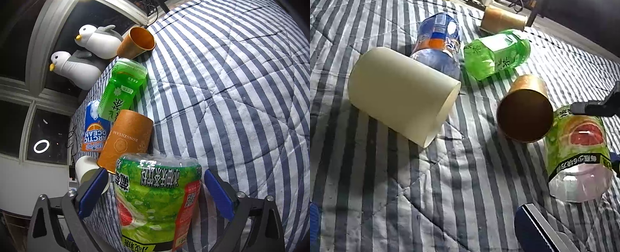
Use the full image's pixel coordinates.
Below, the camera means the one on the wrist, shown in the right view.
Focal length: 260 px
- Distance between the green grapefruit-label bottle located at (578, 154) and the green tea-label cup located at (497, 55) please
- About 0.183m apart.
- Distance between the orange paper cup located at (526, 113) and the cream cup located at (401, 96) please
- About 0.174m apart.
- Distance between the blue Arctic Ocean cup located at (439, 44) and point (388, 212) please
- About 0.199m apart.
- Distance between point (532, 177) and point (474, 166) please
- About 0.081m apart.
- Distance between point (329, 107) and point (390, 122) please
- About 0.076m apart.
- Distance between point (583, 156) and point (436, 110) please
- About 0.165m apart.
